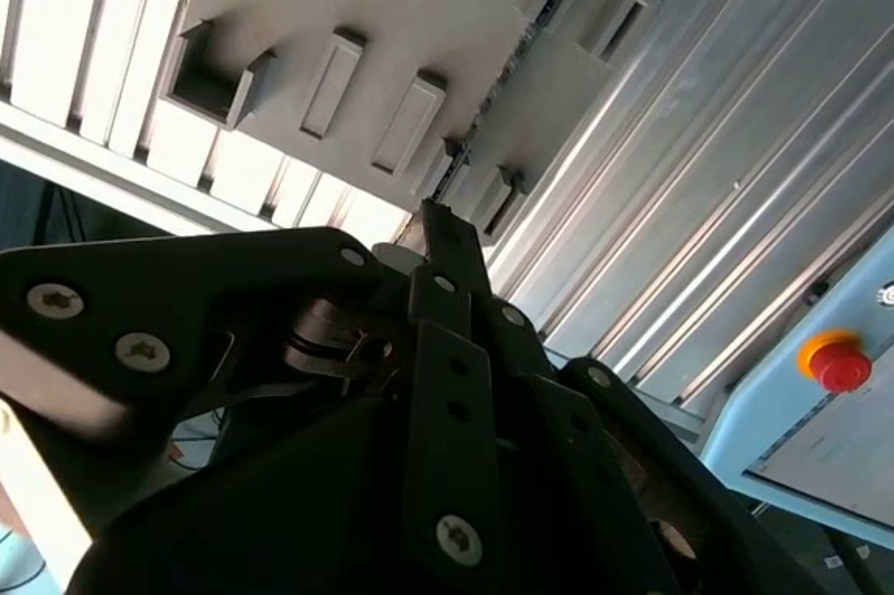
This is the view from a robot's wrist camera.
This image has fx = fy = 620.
the red button z distance from camera	354mm
the red button width (real)	28mm
